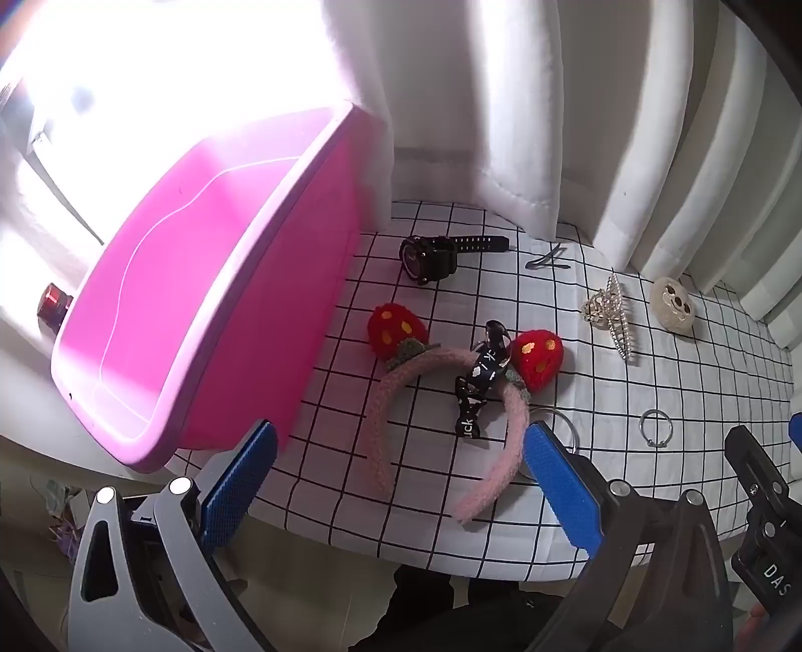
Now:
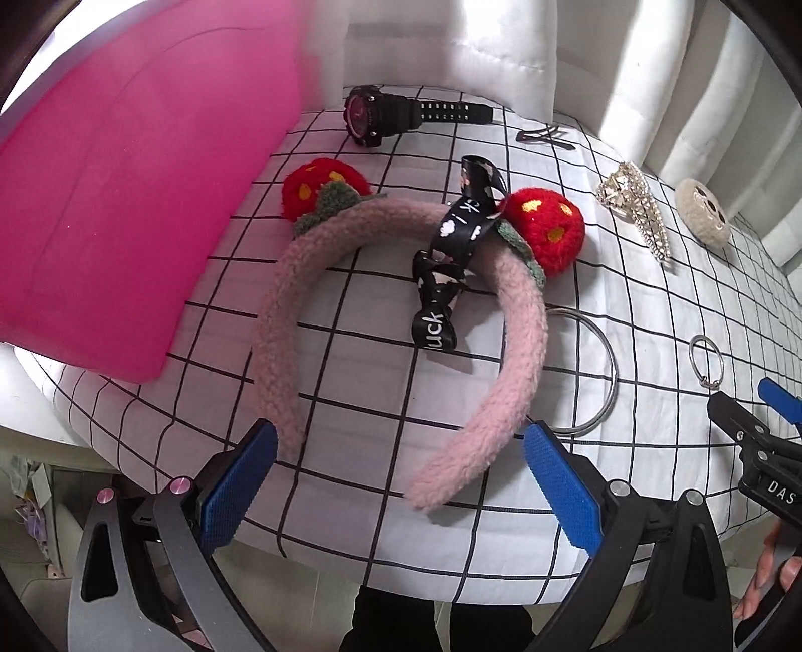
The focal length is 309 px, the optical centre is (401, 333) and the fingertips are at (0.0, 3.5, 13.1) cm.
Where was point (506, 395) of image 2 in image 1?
[505, 463]
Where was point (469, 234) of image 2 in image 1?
[488, 376]
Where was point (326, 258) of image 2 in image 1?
[404, 383]
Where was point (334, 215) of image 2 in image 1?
[409, 360]
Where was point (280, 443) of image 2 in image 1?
[381, 490]
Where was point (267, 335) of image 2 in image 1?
[375, 433]
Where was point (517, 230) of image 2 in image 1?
[516, 371]
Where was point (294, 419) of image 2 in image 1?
[389, 477]
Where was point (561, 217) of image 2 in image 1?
[546, 353]
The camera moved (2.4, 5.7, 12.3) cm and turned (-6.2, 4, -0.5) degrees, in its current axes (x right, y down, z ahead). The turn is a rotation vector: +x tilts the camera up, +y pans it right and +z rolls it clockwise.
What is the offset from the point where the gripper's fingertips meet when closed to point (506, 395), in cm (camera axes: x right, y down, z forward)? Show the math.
In image 1: (505, 463)
Lens distortion: too large to triangulate
Depth by eye ≈ 12.9 cm
Right of the camera ≈ 4.6 cm
Down from the camera ≈ 2.7 cm
From the fingertips = (right, down, depth) - fingertips = (4.6, 2.7, 12.9) - (0.0, 3.5, 13.1) = (4.6, -0.8, -0.2) cm
Between the fingers? maybe
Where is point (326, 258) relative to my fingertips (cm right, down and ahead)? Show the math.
In image 1: (404, 383)
Lens distortion: small
With the camera's turn undone = (404, 383) rotated by (6.2, -4, 0.5) degrees = (382, 349)
Shift in y = 349 - 258 = 91 px
Pixels from centre = 349 - 333 = 16 px
Depth = (focal length · move down - pixels from centre · move ahead) / shift = (309 · 5.7 - 16 · 12.3) / 91 = (1761.3 - 196.8) / 91 = 1564.5 / 91 = 17.2 cm
Right of the camera ≈ -4.3 cm
Down from the camera ≈ -4.3 cm
From the fingertips = (right, down, depth) - fingertips = (-4.3, -4.3, 17.2) - (0.0, 3.5, 13.1) = (-4.3, -7.8, 4.1) cm
Between the fingers? no
